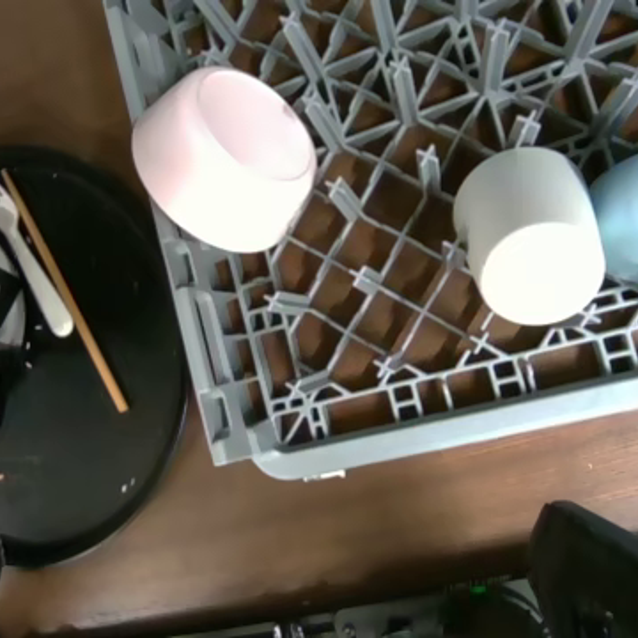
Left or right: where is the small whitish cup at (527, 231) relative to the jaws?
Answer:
Should be right.
